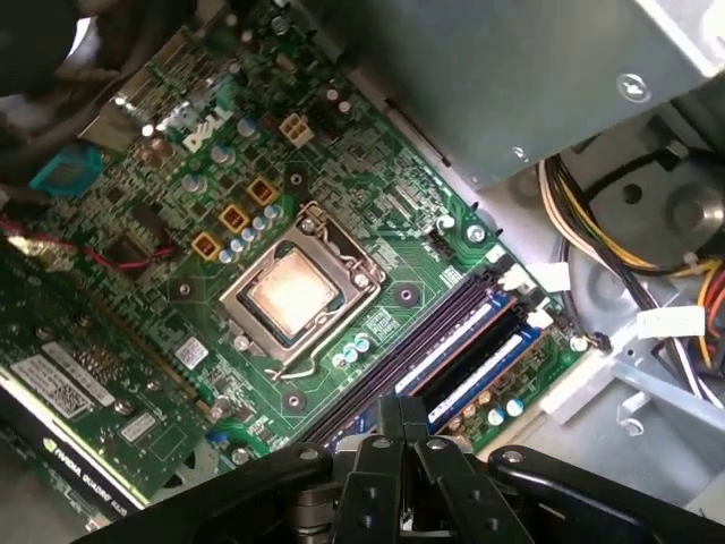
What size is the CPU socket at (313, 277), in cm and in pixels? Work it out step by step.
Real span ≈ 6.8 cm
Opposite edges: (249, 338), (354, 239)
Apparent span = √((354 - 249)² + (338 - 239)²) = 144 px
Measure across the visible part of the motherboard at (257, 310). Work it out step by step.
Real span ≈ 17.5 cm
Opposite edges: (99, 462), (420, 155)
Apparent span = √((420 - 99)² + (462 - 155)²) = 444 px
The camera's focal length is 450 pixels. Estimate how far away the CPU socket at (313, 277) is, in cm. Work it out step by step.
Distance from the camera = focal length · real span / apparent span = 450 · 6.8 / 144 = 21.2 cm
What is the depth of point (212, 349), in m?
0.217
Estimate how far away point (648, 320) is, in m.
0.190
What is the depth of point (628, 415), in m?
0.206
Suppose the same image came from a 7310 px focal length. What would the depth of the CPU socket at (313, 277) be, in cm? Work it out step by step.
Distance from the camera = focal length · real span / apparent span = 7310 · 6.8 / 144 = 345.2 cm
